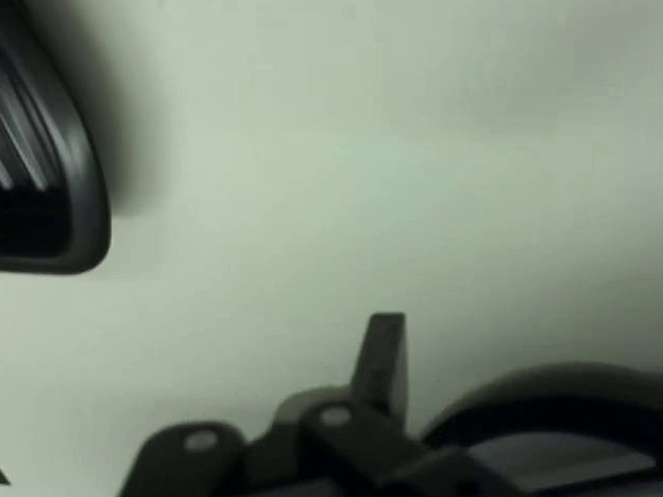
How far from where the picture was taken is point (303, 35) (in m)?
0.264

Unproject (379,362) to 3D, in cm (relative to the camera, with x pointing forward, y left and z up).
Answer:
(13.4, -0.8, -2.0)

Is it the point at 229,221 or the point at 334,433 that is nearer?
the point at 334,433

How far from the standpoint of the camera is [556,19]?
22.8cm

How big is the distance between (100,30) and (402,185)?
0.122m

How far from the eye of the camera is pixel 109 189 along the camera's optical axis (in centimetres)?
34.8

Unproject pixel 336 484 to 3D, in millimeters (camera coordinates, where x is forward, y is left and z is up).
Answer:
(109, -1, -33)

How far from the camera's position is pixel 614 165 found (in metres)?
0.253

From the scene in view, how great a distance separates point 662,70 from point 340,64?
107 millimetres

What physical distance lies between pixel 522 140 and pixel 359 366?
0.151 m

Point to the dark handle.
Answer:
[573,397]

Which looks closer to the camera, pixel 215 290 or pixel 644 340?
pixel 644 340

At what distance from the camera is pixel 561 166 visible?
0.261m

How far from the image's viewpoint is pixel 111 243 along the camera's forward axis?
1.214 ft

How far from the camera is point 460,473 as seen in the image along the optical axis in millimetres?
94

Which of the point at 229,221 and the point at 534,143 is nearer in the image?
the point at 534,143

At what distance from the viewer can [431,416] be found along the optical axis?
377 millimetres

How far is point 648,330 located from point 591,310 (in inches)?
0.97
